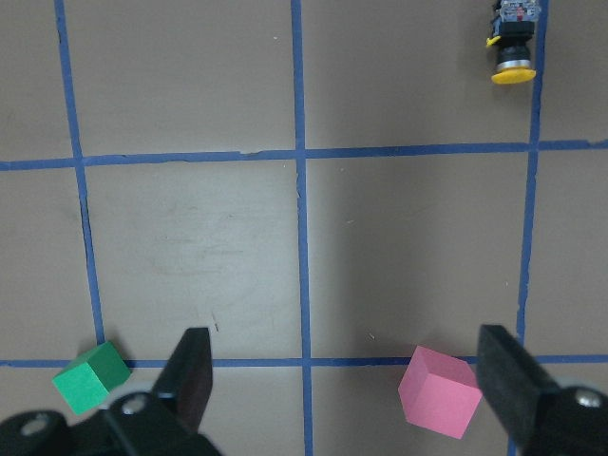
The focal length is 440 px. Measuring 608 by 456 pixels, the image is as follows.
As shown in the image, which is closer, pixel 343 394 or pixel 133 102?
pixel 133 102

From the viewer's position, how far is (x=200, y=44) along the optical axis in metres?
0.45

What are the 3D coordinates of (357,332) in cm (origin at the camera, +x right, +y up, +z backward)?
(5.2, -11.9, -50.2)

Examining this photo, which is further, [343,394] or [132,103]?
[343,394]

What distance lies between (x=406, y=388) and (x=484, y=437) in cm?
12.6

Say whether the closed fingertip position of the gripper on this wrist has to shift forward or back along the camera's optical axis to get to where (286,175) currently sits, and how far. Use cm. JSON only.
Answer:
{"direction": "forward", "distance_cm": 31.1}

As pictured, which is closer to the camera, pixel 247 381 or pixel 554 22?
pixel 554 22

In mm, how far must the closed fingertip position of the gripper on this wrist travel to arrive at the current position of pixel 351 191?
323

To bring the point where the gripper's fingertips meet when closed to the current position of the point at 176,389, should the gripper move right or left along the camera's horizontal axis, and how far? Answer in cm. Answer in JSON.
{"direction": "left", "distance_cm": 4.5}

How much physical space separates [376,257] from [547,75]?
0.824 ft

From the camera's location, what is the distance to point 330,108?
1.494 ft

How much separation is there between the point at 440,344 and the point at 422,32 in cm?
33.2

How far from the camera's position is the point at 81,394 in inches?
18.57

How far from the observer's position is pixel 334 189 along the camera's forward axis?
47.1cm

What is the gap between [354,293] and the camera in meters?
0.49

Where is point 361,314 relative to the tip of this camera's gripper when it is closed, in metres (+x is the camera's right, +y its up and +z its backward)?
(0.044, -0.060, -0.338)

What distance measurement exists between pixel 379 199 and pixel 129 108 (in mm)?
278

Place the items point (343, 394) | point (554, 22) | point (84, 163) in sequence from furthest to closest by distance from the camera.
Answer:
point (343, 394), point (84, 163), point (554, 22)

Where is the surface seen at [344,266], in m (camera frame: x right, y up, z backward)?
(0.036, -0.043, -0.487)

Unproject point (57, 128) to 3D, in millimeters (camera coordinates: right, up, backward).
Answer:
(-270, 104, -470)

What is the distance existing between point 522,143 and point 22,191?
53.6 cm

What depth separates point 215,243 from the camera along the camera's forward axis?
0.49 meters

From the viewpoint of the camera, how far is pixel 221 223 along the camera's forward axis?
48.4 centimetres

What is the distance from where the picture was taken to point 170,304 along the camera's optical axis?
504mm

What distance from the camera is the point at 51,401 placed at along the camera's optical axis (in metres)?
0.54

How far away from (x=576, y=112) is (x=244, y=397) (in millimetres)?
475

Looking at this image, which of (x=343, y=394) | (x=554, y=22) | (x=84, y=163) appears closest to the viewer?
(x=554, y=22)
